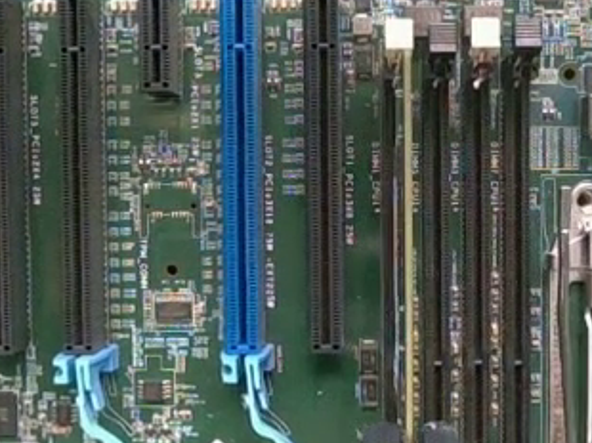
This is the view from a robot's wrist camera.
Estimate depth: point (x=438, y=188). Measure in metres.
Looks like 0.190 m.
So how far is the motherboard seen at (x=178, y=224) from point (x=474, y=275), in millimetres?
About 77 mm apart.
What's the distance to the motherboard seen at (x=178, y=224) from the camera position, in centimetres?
Somewhere near 19.8 cm.
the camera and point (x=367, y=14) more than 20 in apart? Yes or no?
no
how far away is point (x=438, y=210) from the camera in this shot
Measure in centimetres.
It's 19.1 cm away.
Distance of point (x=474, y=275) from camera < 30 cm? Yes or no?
yes
